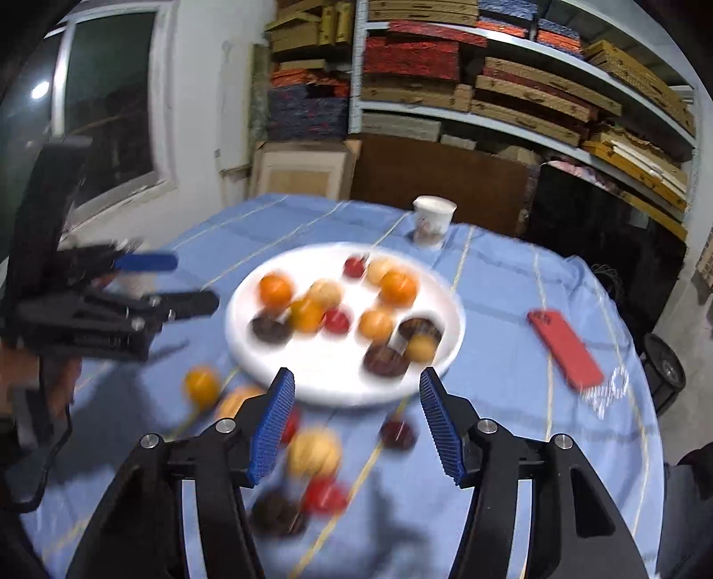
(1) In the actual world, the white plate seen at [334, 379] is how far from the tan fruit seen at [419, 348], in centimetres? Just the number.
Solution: 8.4
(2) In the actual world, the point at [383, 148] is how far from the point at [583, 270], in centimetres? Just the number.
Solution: 105.4
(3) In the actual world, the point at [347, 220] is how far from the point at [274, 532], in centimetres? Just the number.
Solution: 54.8
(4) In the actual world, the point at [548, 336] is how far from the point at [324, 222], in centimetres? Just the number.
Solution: 46.5
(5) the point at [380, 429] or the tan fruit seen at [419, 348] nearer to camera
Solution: point at [380, 429]
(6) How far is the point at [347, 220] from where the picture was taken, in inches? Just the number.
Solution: 22.3
